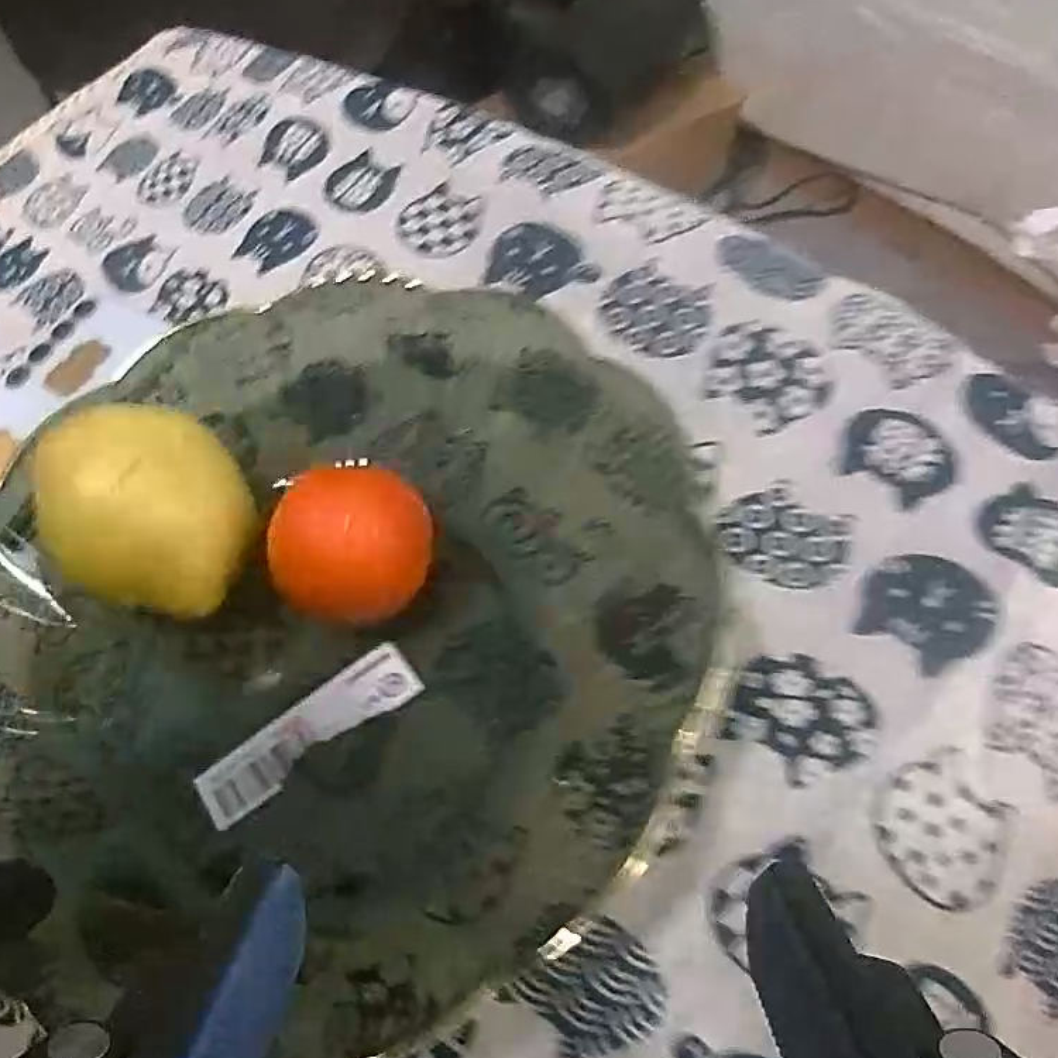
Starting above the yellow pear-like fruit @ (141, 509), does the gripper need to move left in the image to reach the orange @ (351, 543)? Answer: No
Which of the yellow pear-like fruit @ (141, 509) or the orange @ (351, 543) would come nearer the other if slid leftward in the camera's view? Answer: The orange
